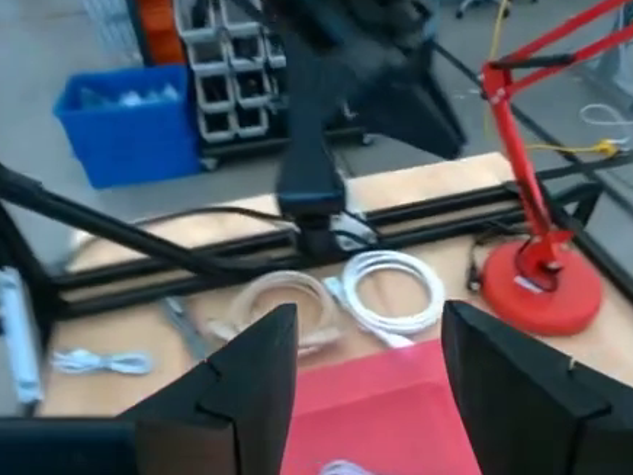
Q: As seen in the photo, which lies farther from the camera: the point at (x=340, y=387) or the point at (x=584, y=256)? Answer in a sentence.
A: That would be the point at (x=584, y=256).
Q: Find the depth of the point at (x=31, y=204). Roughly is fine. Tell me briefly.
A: About 49 centimeters from the camera.
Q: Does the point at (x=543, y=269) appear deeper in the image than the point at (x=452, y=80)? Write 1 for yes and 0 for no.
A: 0
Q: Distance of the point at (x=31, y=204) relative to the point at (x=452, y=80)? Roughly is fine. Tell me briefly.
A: Looks like 283 centimeters.
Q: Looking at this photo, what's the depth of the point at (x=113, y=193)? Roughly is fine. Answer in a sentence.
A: It's 218 centimeters away.
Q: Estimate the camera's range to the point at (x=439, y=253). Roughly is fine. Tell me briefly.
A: Around 67 centimeters.
